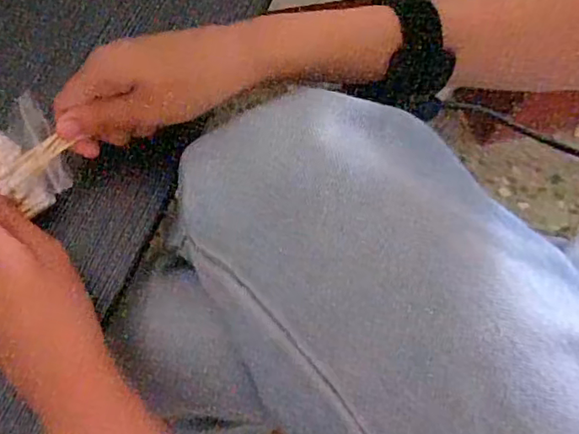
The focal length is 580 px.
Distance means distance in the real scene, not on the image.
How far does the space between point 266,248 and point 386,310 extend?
6.0cm

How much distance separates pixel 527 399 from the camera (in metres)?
0.282

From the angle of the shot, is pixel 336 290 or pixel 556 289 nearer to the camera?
pixel 336 290

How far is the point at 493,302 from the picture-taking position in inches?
11.21

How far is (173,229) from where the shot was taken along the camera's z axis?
335mm

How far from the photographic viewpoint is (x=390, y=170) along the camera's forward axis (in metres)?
0.292

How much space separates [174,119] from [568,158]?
31.24 inches

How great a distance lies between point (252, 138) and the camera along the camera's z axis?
291 millimetres

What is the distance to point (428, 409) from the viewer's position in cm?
28.0

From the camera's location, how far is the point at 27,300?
0.865 ft

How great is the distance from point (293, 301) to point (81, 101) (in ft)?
0.517

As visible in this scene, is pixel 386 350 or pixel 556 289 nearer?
pixel 386 350

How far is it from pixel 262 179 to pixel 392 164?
6.6cm

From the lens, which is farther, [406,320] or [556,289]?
[556,289]

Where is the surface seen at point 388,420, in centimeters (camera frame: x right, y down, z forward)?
(4.2, 9.2, 28.6)

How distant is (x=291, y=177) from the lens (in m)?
0.273

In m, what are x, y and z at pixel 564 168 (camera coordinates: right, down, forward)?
(0.400, -0.078, 0.935)

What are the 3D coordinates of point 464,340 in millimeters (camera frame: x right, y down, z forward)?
(75, 53, 277)

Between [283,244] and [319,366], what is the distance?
0.062 metres

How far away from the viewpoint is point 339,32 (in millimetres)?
310

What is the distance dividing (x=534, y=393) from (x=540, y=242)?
94 mm
